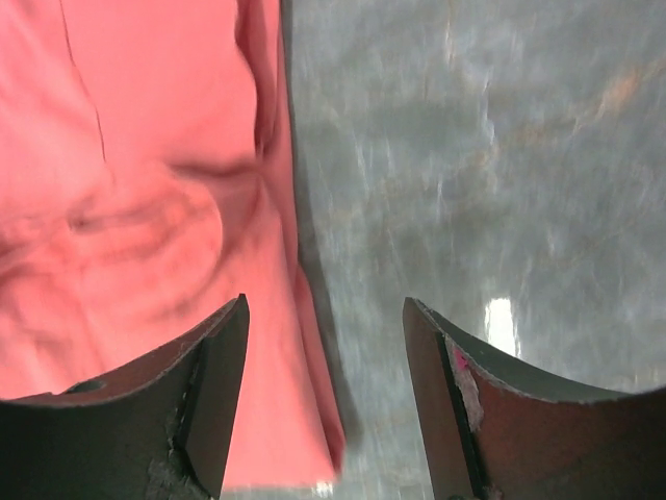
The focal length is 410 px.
Estimate depth: the surface at (75, 210). 263 mm.
Is the surface at (154, 56) nearer to the point the photo was taken from than the surface at (514, 127)? No.
what depth is the surface at (83, 105) at 279 mm.
Which sits in front relative to the camera, the surface at (425, 383) or the surface at (16, 327)? The surface at (425, 383).
I need the actual distance from the surface at (154, 56) to the surface at (425, 383), not the on-screen one. 266 mm.
